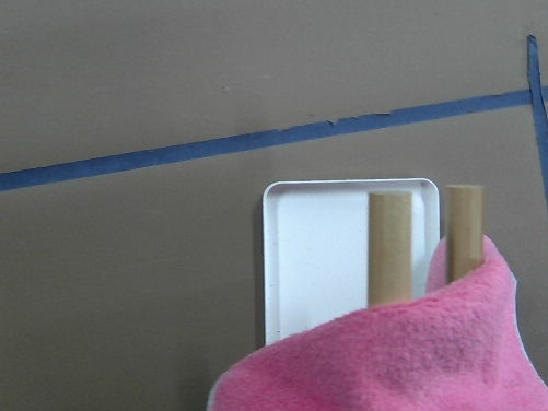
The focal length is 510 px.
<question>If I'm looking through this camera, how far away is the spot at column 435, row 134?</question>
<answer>I'd say 0.312 metres.</answer>
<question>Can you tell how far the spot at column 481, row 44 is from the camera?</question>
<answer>Roughly 0.311 metres.</answer>
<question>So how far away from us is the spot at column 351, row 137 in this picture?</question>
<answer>Around 0.307 metres.</answer>
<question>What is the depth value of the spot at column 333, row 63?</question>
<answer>I'd say 0.304 metres.</answer>
